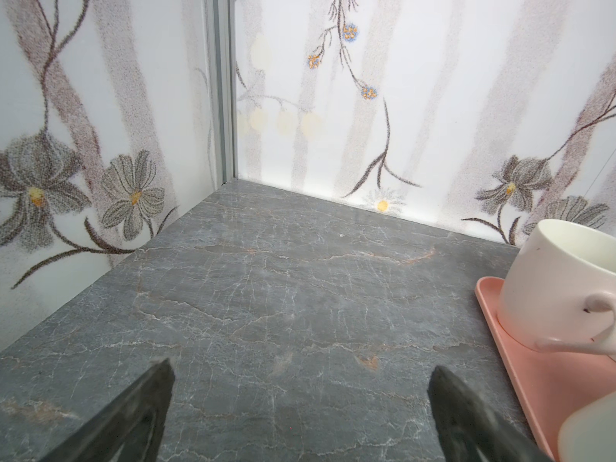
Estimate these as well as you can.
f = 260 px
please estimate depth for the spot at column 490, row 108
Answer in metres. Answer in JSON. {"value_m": 0.390}
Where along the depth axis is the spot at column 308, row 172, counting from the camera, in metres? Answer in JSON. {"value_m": 0.497}
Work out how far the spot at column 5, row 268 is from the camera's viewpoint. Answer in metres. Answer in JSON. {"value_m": 0.220}
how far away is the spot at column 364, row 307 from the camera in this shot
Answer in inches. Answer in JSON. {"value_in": 11.0}
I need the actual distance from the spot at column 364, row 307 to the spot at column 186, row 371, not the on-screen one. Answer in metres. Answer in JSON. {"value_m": 0.176}
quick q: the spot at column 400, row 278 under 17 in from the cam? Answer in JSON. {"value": true}
